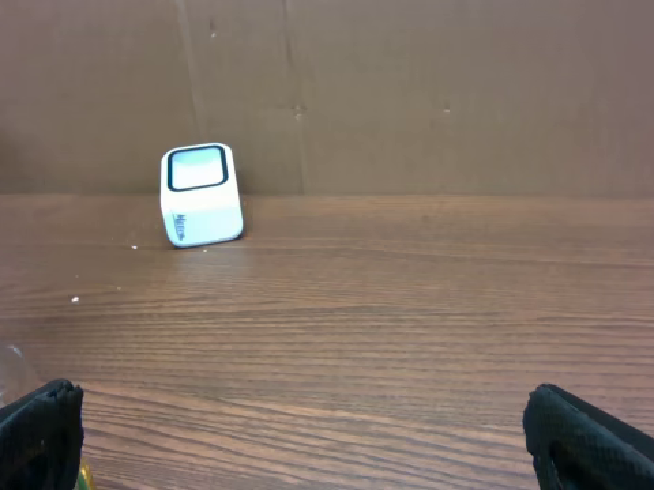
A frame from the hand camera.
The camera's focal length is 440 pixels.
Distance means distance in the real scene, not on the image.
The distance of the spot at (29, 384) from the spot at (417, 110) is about 498 mm.
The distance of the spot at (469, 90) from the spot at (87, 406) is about 511 mm.
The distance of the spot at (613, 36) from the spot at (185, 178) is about 503 mm.
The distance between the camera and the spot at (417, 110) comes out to 559 mm.
